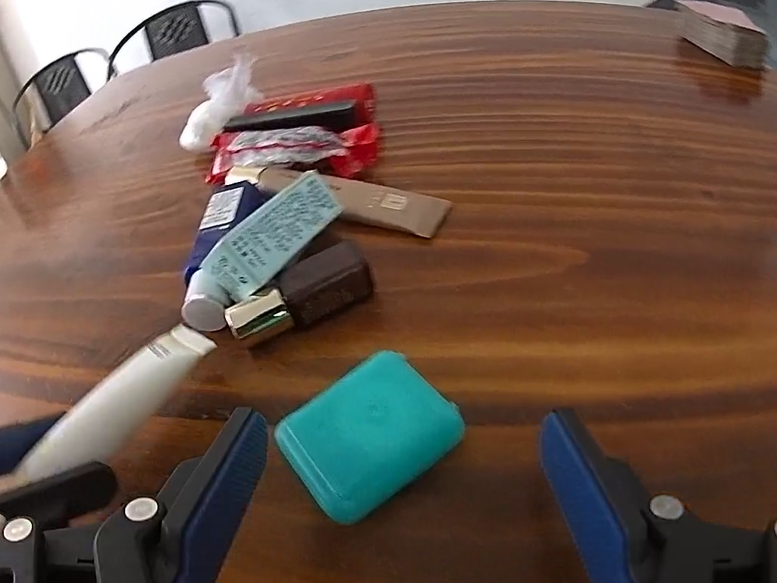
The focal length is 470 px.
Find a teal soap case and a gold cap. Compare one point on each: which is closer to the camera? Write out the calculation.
Teal soap case: at (371, 435), depth ≈ 13.2 cm
Gold cap: at (260, 317), depth ≈ 17.2 cm
Comparison: 13.2 < 17.2
Answer: teal soap case
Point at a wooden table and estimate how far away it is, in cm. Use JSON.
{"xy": [675, 343], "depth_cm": 15.3}
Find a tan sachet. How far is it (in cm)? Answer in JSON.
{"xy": [388, 208], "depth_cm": 22.0}
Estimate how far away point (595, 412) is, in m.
0.142
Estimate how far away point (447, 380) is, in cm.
16.0
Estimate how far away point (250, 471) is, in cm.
10.5
